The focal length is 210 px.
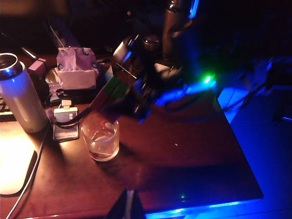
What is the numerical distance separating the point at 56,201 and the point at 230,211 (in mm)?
1036

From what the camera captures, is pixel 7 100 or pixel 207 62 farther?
pixel 7 100

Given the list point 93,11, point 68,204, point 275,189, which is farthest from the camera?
point 275,189

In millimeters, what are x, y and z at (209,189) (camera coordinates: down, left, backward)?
(180, -135, -469)

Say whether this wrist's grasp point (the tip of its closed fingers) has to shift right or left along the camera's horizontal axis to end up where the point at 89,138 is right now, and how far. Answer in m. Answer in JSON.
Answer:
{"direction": "left", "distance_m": 0.119}

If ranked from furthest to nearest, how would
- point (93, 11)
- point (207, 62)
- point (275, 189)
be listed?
point (275, 189) > point (93, 11) > point (207, 62)

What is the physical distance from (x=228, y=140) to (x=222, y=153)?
0.047m

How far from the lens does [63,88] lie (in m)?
0.599

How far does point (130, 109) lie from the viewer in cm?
36.9

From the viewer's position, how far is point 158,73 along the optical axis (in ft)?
1.196

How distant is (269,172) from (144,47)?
1341mm

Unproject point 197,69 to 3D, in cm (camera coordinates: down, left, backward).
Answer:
(-6.3, -7.4, -31.9)

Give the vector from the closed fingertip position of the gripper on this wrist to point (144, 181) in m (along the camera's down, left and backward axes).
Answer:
(0.123, 0.003, -0.377)

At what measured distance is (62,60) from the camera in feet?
1.981

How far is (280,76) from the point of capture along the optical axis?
275 millimetres

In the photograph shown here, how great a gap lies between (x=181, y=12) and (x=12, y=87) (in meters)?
0.514

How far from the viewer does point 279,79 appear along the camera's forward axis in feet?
0.911

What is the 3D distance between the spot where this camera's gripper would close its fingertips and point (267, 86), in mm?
270

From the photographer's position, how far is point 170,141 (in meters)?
0.547

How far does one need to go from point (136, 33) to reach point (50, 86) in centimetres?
38.0

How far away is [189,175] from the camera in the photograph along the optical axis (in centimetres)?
48.8

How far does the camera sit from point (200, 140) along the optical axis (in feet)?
1.824

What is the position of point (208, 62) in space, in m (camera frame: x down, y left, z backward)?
(-0.072, -0.088, -0.311)

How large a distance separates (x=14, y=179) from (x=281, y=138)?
1.658 meters

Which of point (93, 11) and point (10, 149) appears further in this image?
point (93, 11)

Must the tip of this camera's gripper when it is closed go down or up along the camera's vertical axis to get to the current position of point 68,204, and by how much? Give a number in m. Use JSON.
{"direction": "down", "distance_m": 0.156}
